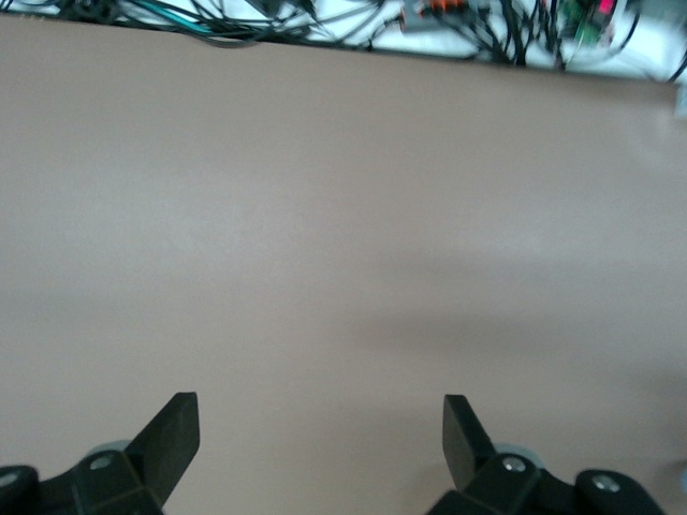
Roughly how far is pixel (419, 206) from pixel (613, 244) in the actual scene? [cm] A rough figure will do. Return JSON.
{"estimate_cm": 27}
i need the depth for pixel (70, 83)
[cm] A rough figure will do. Return JSON.
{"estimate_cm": 51}
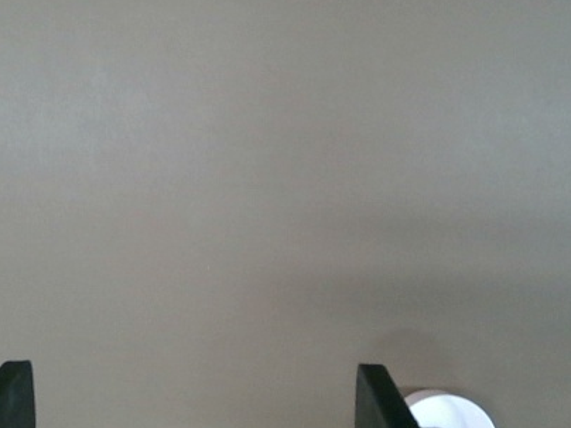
Roughly how far is pixel (351, 55) from pixel (211, 226) in the actual scene? [cm] A rough figure will do. Return JSON.
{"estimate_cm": 25}
i need the depth for pixel (175, 421)
[cm] A rough figure will do. Return JSON.
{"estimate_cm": 64}
